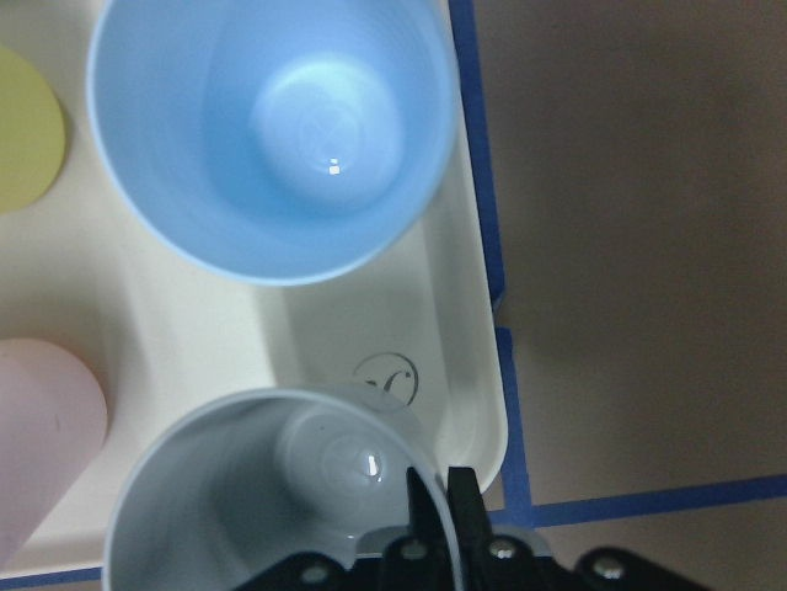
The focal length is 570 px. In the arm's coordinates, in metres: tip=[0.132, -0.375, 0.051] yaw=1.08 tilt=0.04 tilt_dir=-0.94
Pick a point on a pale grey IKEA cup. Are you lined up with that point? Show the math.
Pale grey IKEA cup: pixel (233, 491)
Where the gripper would land: (433, 425)
Error right in the picture ≈ -0.065 m
Error up in the picture ≈ -0.004 m
Picture right, in the arm's axes = (cos(yaw), sin(yaw)) = (cos(1.08), sin(1.08)) = (0.471, 0.882)
Picture up, in the arm's axes = (-sin(yaw), cos(yaw)) = (-0.882, 0.471)
Move = error right × picture right + error up × picture up = -0.065 × (0.471, 0.882) + (-0.004) × (-0.882, 0.471) = (-0.027, -0.059) m
New position = tip + move = (0.132, -0.375) + (-0.027, -0.059) = (0.105, -0.434) m
Distance to move = √((-0.027)² + (-0.059)²) = 0.065 m
Lined up (within 0.02 m)? 0.065 ≥ 0.02, so no
